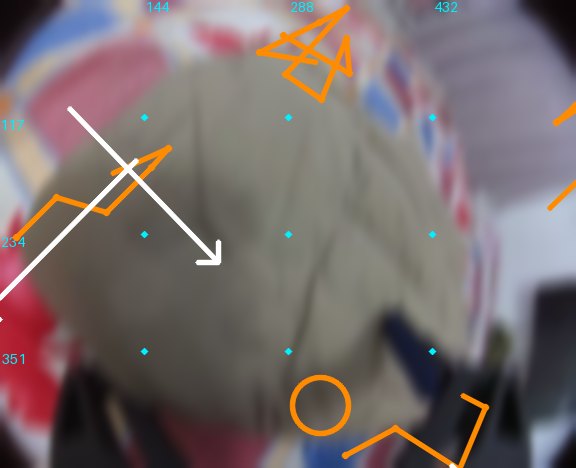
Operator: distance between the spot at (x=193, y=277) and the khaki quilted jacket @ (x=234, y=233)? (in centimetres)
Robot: 2.2 centimeters
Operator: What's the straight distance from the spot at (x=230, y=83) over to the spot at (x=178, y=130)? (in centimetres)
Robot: 4.1 centimeters
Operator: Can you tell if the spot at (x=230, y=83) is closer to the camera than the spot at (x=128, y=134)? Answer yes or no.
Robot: no
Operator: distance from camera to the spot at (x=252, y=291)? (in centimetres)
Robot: 8.0 centimeters
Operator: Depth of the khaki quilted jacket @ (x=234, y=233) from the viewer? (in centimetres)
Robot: 8.0 centimeters
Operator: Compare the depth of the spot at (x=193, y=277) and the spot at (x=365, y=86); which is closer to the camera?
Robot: the spot at (x=193, y=277)
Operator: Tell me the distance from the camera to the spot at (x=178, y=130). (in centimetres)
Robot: 7.1 centimeters
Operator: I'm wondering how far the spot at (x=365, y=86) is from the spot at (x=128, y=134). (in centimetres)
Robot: 31.9 centimeters
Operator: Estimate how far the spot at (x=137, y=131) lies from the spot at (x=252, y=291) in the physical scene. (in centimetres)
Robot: 7.7 centimeters
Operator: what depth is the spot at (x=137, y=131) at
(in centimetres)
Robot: 6.3 centimeters
